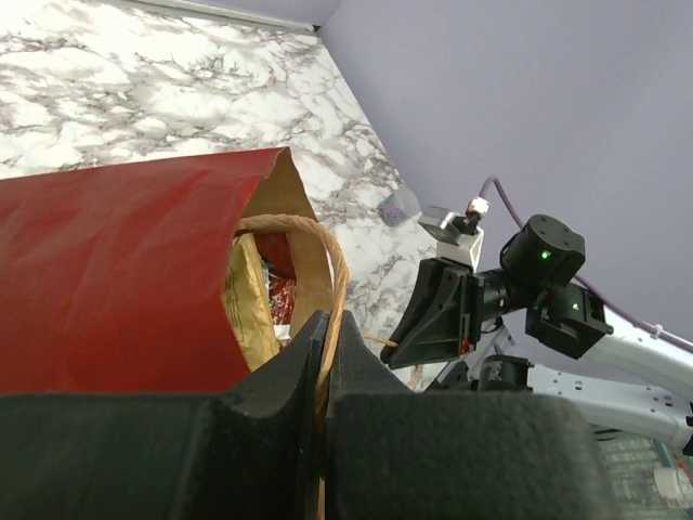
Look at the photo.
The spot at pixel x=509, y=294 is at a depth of 18.8 inches.
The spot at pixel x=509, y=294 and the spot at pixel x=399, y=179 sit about 18.9 inches from each other.
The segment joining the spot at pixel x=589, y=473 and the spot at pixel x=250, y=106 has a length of 28.4 inches.
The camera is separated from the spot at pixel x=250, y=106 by 26.5 inches.
